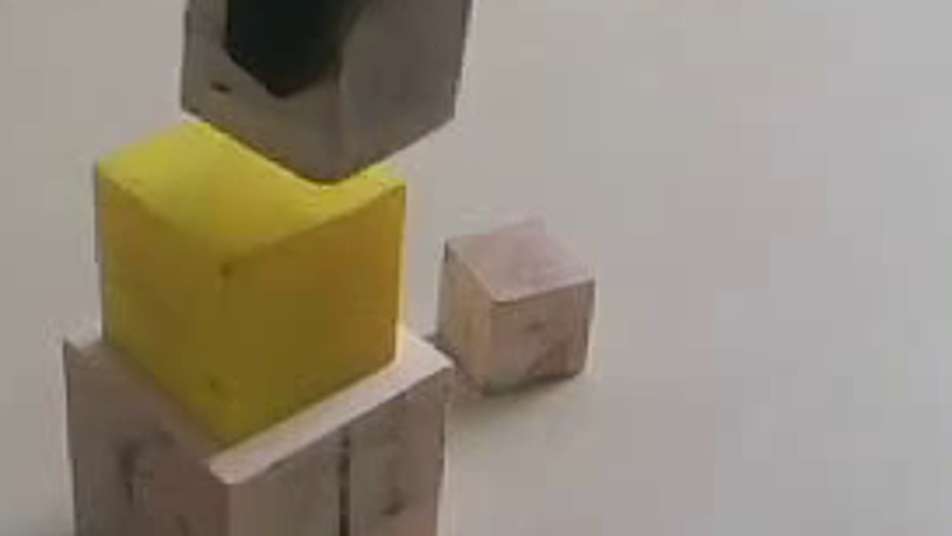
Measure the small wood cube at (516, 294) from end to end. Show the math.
Real size ≈ 5.5 cm
Endpoints: (516, 225), (516, 387)
Apparent size = 387 - 225 = 162 px
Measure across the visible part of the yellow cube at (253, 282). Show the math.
Real size ≈ 8.0 cm
Endpoints: (103, 282), (400, 282)
Apparent size = 400 - 103 = 297 px
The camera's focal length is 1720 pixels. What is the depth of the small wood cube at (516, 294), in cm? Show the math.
Distance from the camera = focal length × real size / apparent size = 1720 × 5.5 / 162 = 58.4 cm
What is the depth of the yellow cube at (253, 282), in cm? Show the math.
Distance from the camera = focal length × real size / apparent size = 1720 × 8.0 / 297 = 46.3 cm
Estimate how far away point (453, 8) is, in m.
0.414
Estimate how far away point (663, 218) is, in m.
0.671
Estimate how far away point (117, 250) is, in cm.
45.9
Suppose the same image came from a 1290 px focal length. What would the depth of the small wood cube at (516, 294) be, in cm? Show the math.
Distance from the camera = focal length × real size / apparent size = 1290 × 5.5 / 162 = 43.8 cm
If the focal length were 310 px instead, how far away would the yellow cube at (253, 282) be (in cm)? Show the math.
Distance from the camera = focal length × real size / apparent size = 310 × 8.0 / 297 = 8.4 cm
